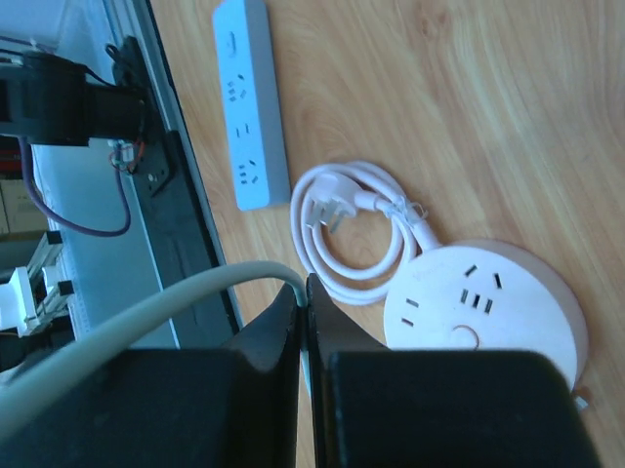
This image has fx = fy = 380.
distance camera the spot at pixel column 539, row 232 0.196 m
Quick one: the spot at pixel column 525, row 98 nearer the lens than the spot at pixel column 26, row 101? yep
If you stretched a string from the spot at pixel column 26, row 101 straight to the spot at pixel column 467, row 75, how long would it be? 0.392 m
